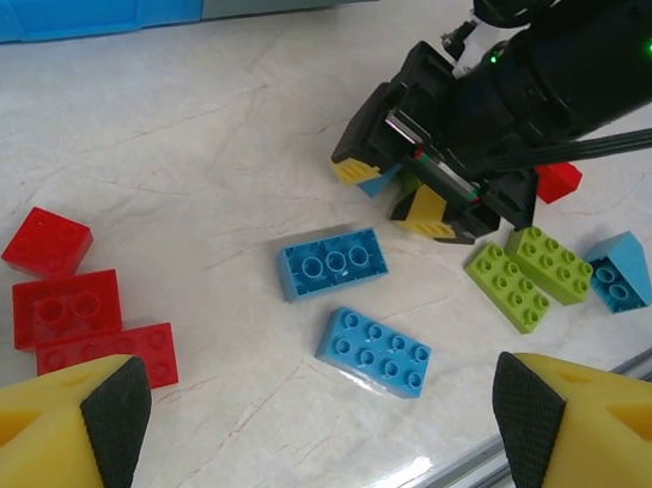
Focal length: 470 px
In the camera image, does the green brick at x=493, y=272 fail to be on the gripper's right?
no
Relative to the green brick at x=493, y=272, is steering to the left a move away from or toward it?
away from
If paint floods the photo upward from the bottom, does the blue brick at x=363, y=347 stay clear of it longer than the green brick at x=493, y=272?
no
